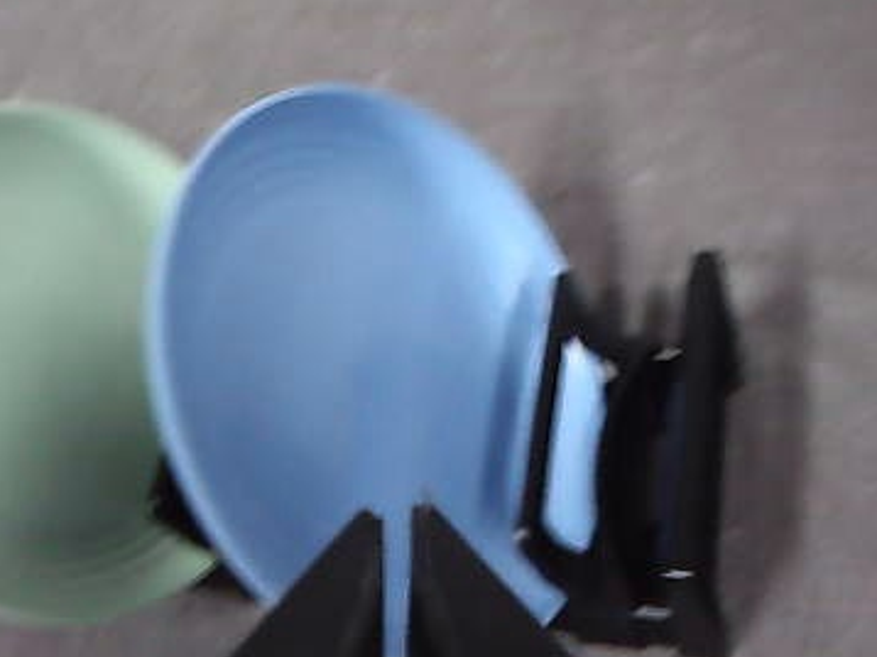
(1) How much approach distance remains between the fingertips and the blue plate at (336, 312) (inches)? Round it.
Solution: Close to 10 inches.
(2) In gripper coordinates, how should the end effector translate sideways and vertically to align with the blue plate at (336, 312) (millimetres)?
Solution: Move the gripper 20 millimetres to the left and 76 millimetres down.
